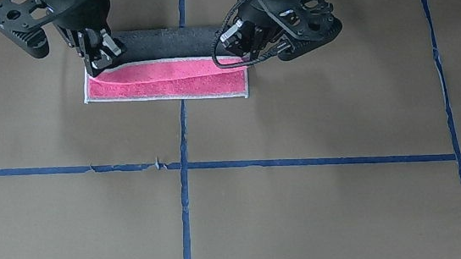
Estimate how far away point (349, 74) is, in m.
0.91
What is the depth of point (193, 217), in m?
0.80
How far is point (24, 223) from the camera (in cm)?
79.1
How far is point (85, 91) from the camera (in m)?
0.88
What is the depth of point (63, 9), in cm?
65.1
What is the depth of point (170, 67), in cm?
87.3
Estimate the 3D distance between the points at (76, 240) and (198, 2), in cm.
41.2
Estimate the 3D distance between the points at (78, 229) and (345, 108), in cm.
42.3
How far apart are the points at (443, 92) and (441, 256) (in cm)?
24.8
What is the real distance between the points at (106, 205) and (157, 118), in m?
0.14
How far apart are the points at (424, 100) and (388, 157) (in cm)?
11.2
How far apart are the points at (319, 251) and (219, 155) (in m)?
0.19
